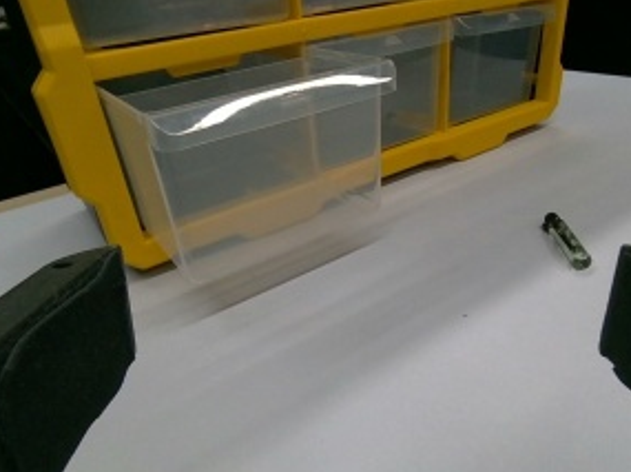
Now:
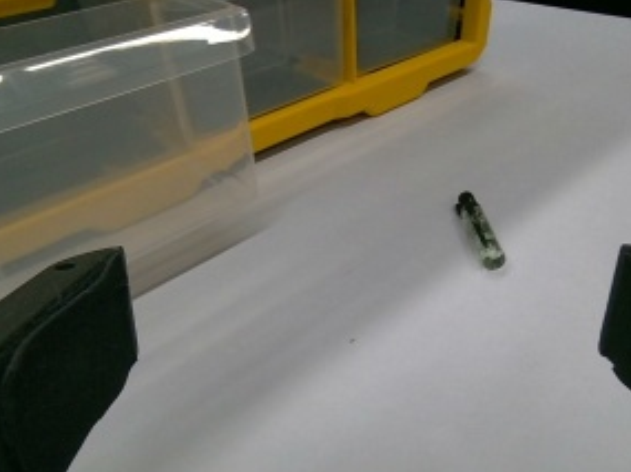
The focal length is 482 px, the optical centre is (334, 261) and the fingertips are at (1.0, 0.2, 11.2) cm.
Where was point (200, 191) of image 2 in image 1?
[323, 210]
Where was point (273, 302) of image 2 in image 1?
[392, 291]
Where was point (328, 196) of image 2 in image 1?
[430, 217]
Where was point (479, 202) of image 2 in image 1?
[564, 220]
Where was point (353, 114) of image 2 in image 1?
[443, 157]
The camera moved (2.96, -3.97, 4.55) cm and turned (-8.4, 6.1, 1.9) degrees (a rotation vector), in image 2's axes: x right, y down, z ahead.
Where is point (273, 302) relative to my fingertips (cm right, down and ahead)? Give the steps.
Same point in image 1: (392, 291)
Lens distortion: small
With the camera's turn undone = (392, 291) rotated by (8.4, -6.1, -1.9) degrees = (340, 219)
Parallax in y = 219 - 302 = -83 px
Pixels from centre = 219 - 261 = -42 px
Depth = (focal length × move down - pixels from centre × move ahead) / parallax = (482 × (-3.97) - (-42) × 4.55) / (-83) = (-1913.54 - (-191.1)) / (-83) = -1722.44 / (-83) = 20.8 cm
Right of the camera = (x - centre x) × depth / focal length = (273 - 334) × 20.8 / 482 = -2.6 cm
Down from the camera = (y - centre y) × depth / focal length = (302 - 261) × 20.8 / 482 = 1.8 cm
From the fingertips = (right, down, depth) - fingertips = (-2.6, 1.8, 20.8) - (1.0, 0.2, 11.2) = (-3.6, 1.6, 9.6) cm
Between the fingers? no
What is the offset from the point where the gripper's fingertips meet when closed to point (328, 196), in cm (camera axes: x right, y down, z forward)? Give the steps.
Same point in image 1: (430, 217)
Lens distortion: small
With the camera's turn undone = (430, 217) rotated by (8.4, -6.1, -1.9) degrees = (376, 143)
Parallax in y = 143 - 196 = -53 px
Pixels from centre = 143 - 261 = -118 px
Depth = (focal length × move down - pixels from centre × move ahead) / parallax = (482 × (-3.97) - (-118) × 4.55) / (-53) = (-1913.54 - (-536.9)) / (-53) = -1376.64 / (-53) = 26.0 cm
Right of the camera = (x - centre x) × depth / focal length = (328 - 334) × 26.0 / 482 = -0.3 cm
Down from the camera = (y - centre y) × depth / focal length = (196 - 261) × 26.0 / 482 = -3.5 cm
From the fingertips = (right, down, depth) - fingertips = (-0.3, -3.5, 26.0) - (1.0, 0.2, 11.2) = (-1.3, -3.7, 14.8) cm
Between the fingers? no
